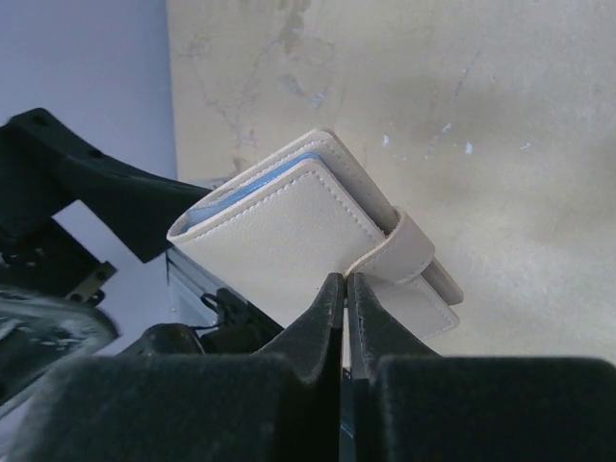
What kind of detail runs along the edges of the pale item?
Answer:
A line of stitching runs along its edges.
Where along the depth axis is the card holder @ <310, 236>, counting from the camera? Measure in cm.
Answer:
About 14.6 centimetres
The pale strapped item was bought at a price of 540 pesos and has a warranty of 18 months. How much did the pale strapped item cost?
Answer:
540 pesos
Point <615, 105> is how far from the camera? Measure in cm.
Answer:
About 19.0 centimetres
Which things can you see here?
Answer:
A pale wallet-like item, dark gripper fingers, black equipment, a cable and a worn light surface.
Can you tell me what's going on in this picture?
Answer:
A pale wallet-like item with a strap is seen close up, right by the tips of a dark gripper. Behind it is a worn, light-coloured surface, with a bluish-grey area and black equipment on the left.
